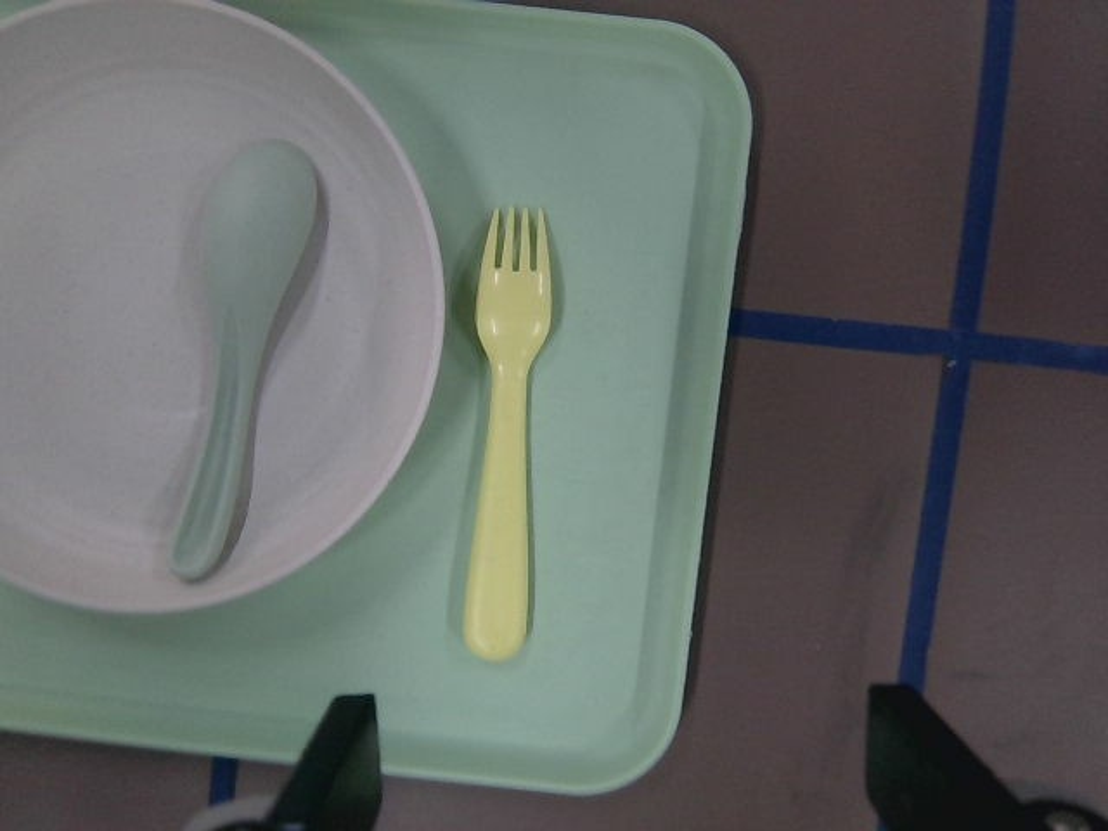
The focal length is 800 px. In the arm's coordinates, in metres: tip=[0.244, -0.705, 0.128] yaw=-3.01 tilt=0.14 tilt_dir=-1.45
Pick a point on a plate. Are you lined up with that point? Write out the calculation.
Plate: at (128, 99)
Where the gripper would land: (594, 591)
Offset right in the image ≈ -0.158 m
Offset up in the image ≈ 0.175 m
Image right, in the arm's axes = (cos(yaw), sin(yaw)) = (cos(-3.01), sin(-3.01)) = (-0.991, -0.131)
Image up, in the arm's axes = (-sin(yaw), cos(yaw)) = (0.131, -0.991)
Move = offset right × image right + offset up × image up = -0.158 × (-0.991, -0.131) + 0.175 × (0.131, -0.991) = (0.180, -0.153) m
Target = tip + move = (0.244, -0.705) + (0.180, -0.153) = (0.424, -0.858) m
Length of the move = √(0.180² + (-0.153)²) = 0.236 m
Lined up (within 0.02 m)? 0.236 ≥ 0.02, so no
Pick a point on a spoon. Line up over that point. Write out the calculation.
Spoon: at (260, 203)
Where the gripper would land: (594, 591)
Offset right in the image ≈ -0.113 m
Offset up in the image ≈ 0.138 m
Image right, in the arm's axes = (cos(yaw), sin(yaw)) = (cos(-3.01), sin(-3.01)) = (-0.991, -0.131)
Image up, in the arm's axes = (-sin(yaw), cos(yaw)) = (0.131, -0.991)
Move = offset right × image right + offset up × image up = -0.113 × (-0.991, -0.131) + 0.138 × (0.131, -0.991) = (0.130, -0.122) m
Target = tip + move = (0.244, -0.705) + (0.130, -0.122) = (0.374, -0.827) m
Length of the move = √(0.130² + (-0.122)²) = 0.178 m
Lined up before moving (within 0.02 m)? 0.178 ≥ 0.02, so no
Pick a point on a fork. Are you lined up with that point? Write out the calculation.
Fork: at (513, 293)
Where the gripper would land: (594, 591)
Offset right in the image ≈ -0.026 m
Offset up in the image ≈ 0.105 m
Image right, in the arm's axes = (cos(yaw), sin(yaw)) = (cos(-3.01), sin(-3.01)) = (-0.991, -0.131)
Image up, in the arm's axes = (-sin(yaw), cos(yaw)) = (0.131, -0.991)
Move = offset right × image right + offset up × image up = -0.026 × (-0.991, -0.131) + 0.105 × (0.131, -0.991) = (0.040, -0.101) m
Target = tip + move = (0.244, -0.705) + (0.040, -0.101) = (0.284, -0.806) m
Length of the move = √(0.040² + (-0.101)²) = 0.109 m
Lined up (within 0.02 m)? 0.109 ≥ 0.02, so no
